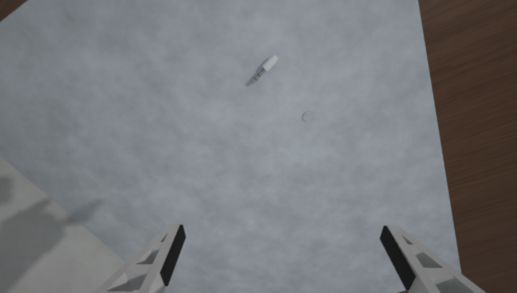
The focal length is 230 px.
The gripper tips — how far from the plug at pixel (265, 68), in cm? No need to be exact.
About 29 cm from the plug at pixel (265, 68).

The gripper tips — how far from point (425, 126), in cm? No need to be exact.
About 41 cm from point (425, 126).

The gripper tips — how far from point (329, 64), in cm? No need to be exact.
About 31 cm from point (329, 64).

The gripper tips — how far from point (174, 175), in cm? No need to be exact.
About 39 cm from point (174, 175).

